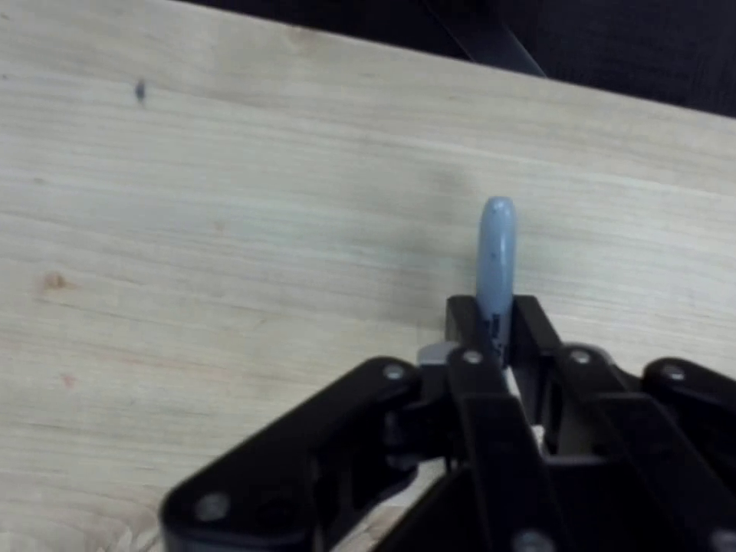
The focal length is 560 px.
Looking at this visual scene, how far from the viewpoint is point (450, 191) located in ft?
0.584

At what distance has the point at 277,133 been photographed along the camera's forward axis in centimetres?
17.1

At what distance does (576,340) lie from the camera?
19.1 centimetres

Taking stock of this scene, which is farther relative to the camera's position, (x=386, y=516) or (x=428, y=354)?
(x=386, y=516)

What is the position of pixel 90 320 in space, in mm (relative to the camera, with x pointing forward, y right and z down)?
(180, -86, 14)

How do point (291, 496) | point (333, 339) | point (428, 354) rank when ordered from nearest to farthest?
point (291, 496), point (428, 354), point (333, 339)

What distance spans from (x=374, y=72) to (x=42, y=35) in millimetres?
93

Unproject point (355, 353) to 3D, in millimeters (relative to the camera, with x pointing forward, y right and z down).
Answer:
(188, -4, 26)

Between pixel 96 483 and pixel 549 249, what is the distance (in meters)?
0.169

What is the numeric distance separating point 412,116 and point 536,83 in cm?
4.0

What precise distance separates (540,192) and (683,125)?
0.051 metres

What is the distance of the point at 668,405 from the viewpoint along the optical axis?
0.368ft

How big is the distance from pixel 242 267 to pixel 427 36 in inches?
36.18

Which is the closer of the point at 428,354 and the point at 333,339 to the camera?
the point at 428,354

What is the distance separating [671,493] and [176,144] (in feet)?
0.502

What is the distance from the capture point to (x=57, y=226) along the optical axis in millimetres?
173

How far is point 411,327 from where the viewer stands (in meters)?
0.187

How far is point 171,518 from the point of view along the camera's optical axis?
81mm

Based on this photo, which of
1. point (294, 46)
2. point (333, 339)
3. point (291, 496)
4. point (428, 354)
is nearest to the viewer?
point (291, 496)

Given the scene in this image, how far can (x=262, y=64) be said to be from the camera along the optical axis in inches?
6.57

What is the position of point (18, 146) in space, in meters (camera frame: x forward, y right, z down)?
(0.167, -0.101, -0.037)

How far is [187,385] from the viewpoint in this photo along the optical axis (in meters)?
0.186

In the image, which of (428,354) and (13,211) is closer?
(428,354)
